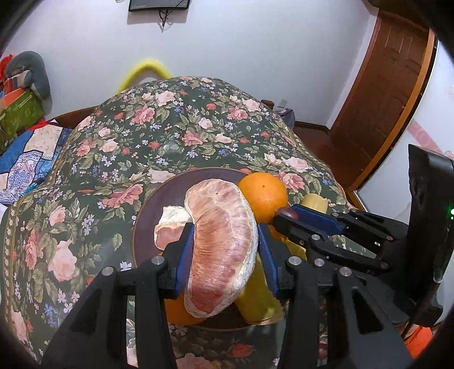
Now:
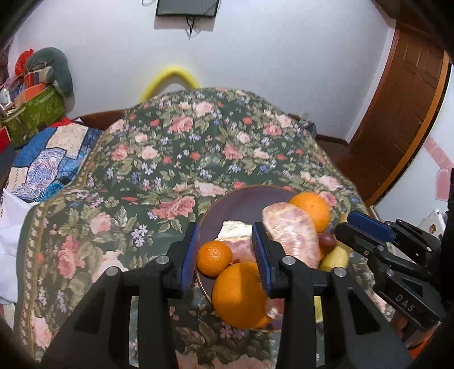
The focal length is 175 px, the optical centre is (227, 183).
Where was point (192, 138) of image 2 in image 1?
[152, 127]
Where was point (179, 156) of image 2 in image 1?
[137, 146]
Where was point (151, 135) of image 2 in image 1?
[114, 128]
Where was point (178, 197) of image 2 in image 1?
[130, 186]
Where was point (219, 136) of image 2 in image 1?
[179, 123]
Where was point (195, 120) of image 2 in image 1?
[156, 110]
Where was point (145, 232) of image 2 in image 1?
[92, 221]
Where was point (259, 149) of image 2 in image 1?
[221, 134]
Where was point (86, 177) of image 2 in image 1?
[55, 175]
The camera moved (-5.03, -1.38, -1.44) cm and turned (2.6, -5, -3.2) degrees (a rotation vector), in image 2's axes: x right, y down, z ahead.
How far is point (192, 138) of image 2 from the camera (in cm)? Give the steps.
Match in image 1: (152, 127)
Lens distortion: too large to triangulate
Depth by eye ≈ 39.7 cm
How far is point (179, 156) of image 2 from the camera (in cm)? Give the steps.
Match in image 1: (137, 146)
Lens distortion: too large to triangulate
Depth by eye ≈ 34.5 cm
